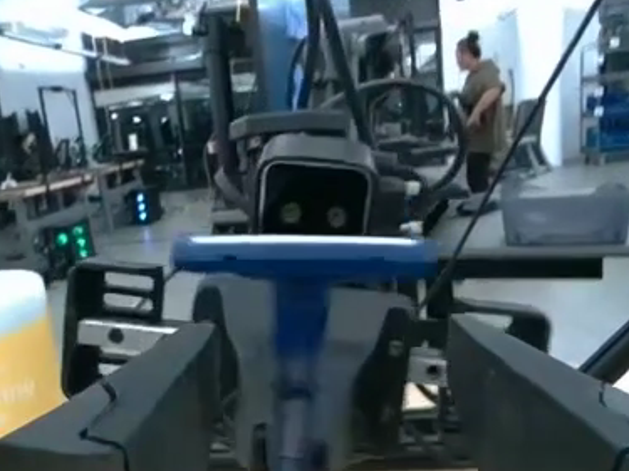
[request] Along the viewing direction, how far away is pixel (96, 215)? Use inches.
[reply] Approximately 211.1 in.
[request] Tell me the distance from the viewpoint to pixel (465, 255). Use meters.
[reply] 0.931 m.
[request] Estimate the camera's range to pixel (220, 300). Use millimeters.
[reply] Its depth is about 181 mm.
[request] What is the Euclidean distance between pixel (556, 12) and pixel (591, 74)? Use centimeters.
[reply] approx 70.5 cm
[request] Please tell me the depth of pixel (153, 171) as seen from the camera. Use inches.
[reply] That's 220.0 in.
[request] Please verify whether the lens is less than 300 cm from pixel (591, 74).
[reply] No
